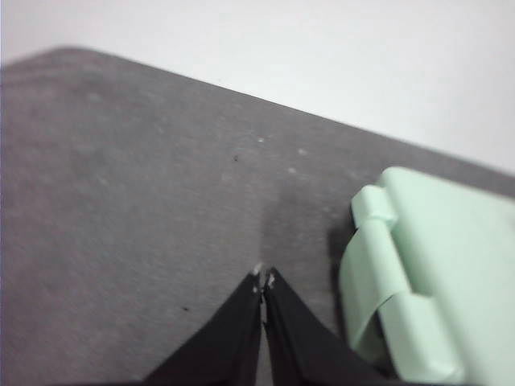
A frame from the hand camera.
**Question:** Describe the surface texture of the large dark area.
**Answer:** Fine, grainy speckles

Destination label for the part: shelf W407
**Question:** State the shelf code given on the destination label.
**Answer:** Shelf W407

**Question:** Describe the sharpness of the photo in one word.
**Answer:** Blurry

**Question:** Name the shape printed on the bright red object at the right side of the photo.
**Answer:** That object is pale green, not red.

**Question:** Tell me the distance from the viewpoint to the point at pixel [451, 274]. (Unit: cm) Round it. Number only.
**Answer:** 22

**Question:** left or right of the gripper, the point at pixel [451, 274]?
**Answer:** right

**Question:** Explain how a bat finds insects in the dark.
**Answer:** Many bats find insects by making high-pitched calls and listening for the echoes.

